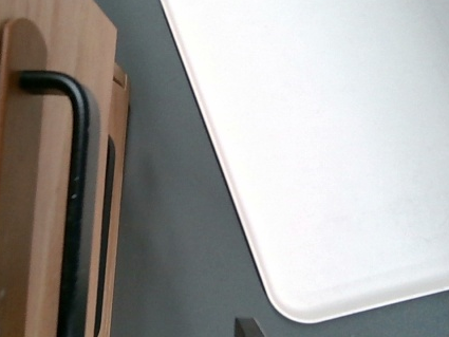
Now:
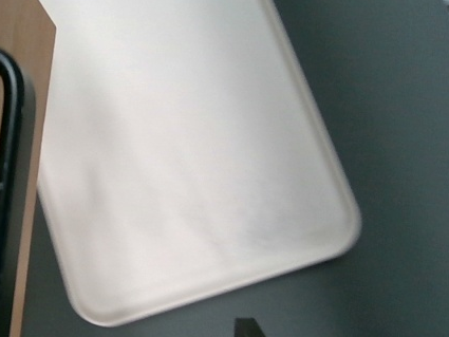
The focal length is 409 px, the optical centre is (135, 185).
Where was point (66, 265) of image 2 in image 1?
[258, 262]
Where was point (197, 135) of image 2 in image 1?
[403, 124]
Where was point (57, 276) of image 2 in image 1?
[249, 273]
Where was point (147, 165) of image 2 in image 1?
[345, 158]
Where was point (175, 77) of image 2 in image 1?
[375, 61]
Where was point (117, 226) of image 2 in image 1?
[314, 223]
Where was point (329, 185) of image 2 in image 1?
out of view
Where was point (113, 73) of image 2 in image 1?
[301, 61]
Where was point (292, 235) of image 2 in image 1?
out of view
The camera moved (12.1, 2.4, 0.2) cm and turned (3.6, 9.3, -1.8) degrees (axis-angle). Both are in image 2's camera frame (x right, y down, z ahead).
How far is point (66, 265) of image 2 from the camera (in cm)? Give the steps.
In image 1: (258, 262)
Lens distortion: small
With the camera's turn undone = (258, 262) rotated by (-3.6, -9.3, 1.8) degrees = (187, 289)
Parallax in x = 187 - 66 = 121 px
Pixels from centre = 187 - 135 = 52 px
Depth = (focal length · move right - pixels from centre · move ahead) / parallax = (409 · 12.1 - 52 · 0.2) / 121 = (4948.9 - 10.4) / 121 = 4938.5 / 121 = 40.8 cm
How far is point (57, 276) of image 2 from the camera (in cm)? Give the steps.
In image 1: (249, 273)
Lens distortion: small
With the camera's turn undone = (249, 273) rotated by (-3.6, -9.3, 1.8) degrees = (178, 300)
Parallax in x = 178 - 57 = 121 px
Pixels from centre = 178 - 135 = 43 px
Depth = (focal length · move right - pixels from centre · move ahead) / parallax = (409 · 12.1 - 43 · 0.2) / 121 = (4948.9 - 8.6) / 121 = 4940.3 / 121 = 40.8 cm
